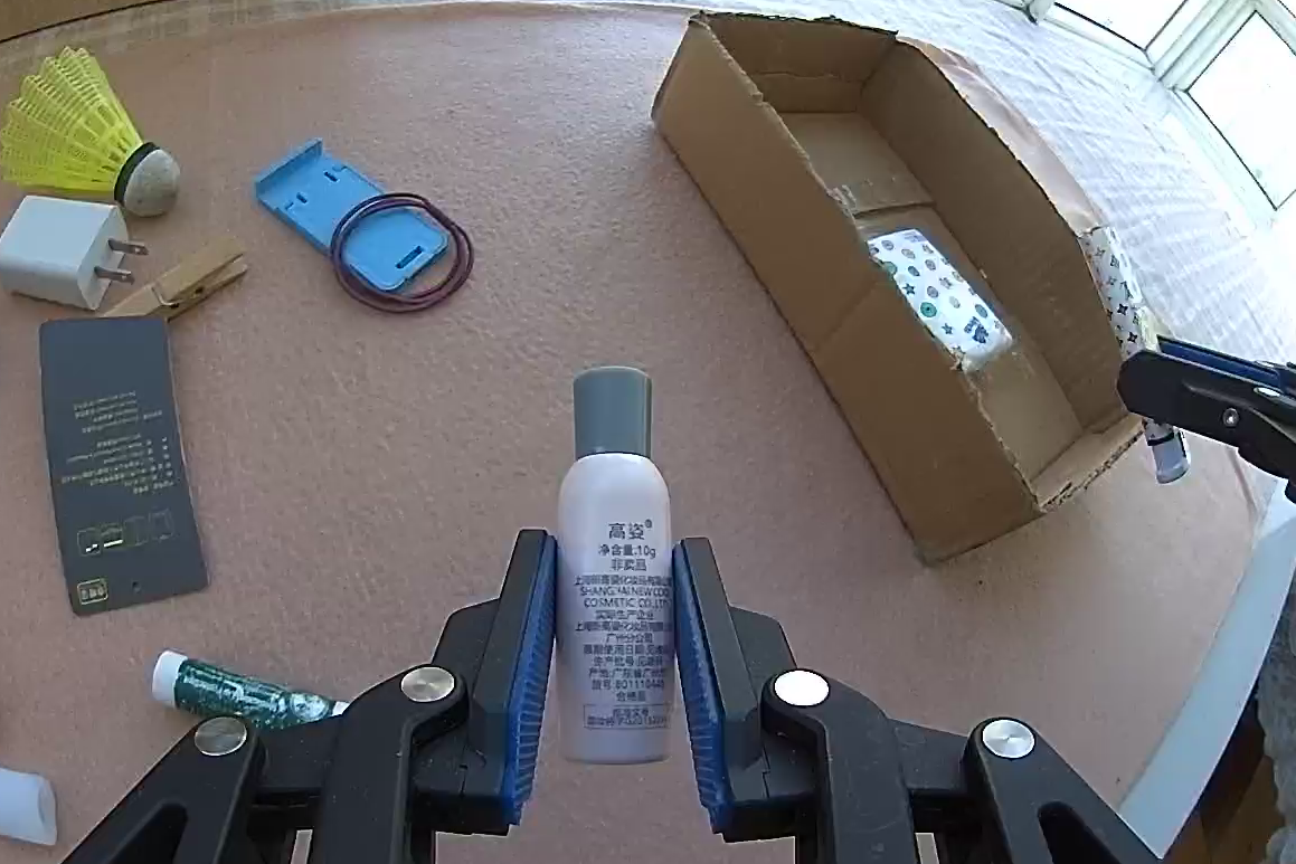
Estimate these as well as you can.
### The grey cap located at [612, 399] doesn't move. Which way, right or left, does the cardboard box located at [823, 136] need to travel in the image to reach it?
left

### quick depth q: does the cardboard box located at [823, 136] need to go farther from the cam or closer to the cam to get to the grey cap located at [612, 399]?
closer

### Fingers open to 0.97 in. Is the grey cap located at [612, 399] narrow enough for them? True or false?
true

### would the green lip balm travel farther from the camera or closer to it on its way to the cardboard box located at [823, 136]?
farther

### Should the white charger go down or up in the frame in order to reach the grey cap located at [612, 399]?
down

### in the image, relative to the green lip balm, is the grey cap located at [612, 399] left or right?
right

